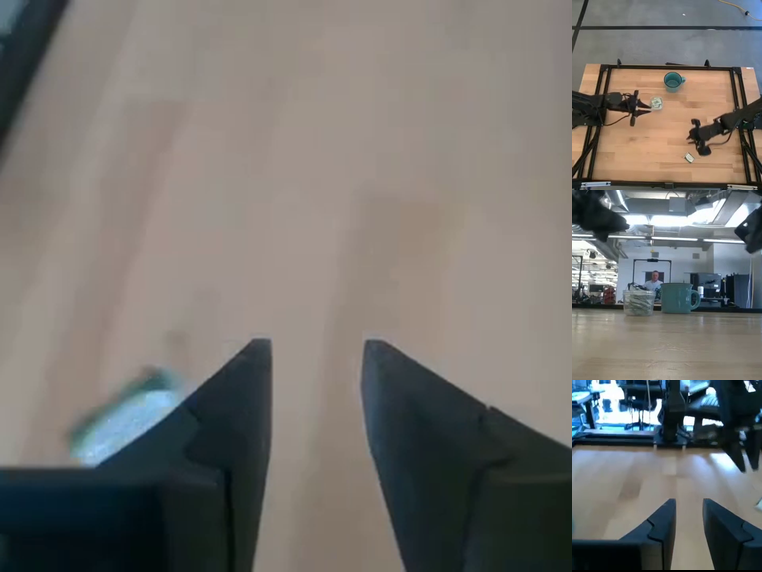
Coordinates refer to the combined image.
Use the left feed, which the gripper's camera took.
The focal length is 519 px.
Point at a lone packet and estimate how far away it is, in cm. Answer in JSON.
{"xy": [122, 416], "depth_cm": 20.6}
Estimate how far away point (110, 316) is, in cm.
22.9
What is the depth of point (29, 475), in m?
0.036
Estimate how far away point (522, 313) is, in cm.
21.0
